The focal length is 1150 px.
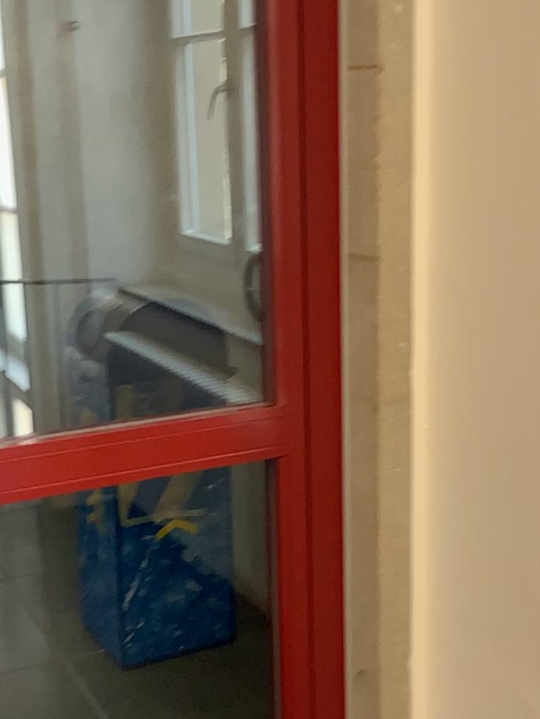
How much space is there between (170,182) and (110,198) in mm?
251

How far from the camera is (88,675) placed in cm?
332

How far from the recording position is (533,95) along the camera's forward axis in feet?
5.59

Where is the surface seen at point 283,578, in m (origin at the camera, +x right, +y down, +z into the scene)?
(0.02, 0.39, 2.04)

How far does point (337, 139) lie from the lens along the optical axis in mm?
1885

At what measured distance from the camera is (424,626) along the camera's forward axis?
2071mm

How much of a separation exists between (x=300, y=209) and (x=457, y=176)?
26 cm

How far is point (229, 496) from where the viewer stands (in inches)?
137

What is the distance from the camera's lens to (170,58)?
4144mm

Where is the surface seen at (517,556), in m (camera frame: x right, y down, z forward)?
(0.40, 0.32, 1.88)

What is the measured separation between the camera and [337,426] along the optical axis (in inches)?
78.5

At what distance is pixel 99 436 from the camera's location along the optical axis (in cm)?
183

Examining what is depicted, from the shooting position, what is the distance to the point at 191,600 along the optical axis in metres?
3.42

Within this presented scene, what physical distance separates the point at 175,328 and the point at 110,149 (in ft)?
4.21

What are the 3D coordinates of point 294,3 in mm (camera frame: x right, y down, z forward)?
(39, -560, 1816)
